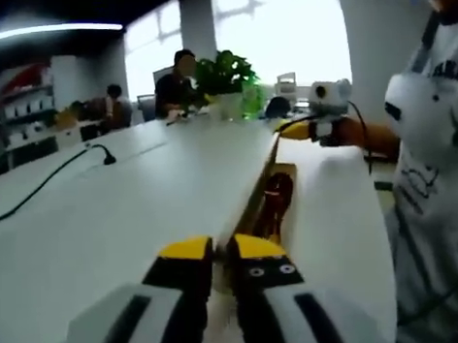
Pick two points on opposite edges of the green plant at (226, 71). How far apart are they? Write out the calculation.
True span ≈ 28.5 cm
Opposite edges: (196, 76), (251, 68)
Apparent span = sqrt((251 - 196)^2 + (76 - 68)^2) = 56 px
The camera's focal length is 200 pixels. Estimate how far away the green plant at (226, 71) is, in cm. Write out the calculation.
Depth = focal length * true span / apparent span = 200 * 28.5 / 56 = 101.8 cm
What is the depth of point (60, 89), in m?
3.511
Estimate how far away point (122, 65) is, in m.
3.907
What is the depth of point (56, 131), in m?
2.162
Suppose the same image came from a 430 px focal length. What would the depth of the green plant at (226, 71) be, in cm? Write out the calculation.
Depth = focal length * true span / apparent span = 430 * 28.5 / 56 = 218.8 cm
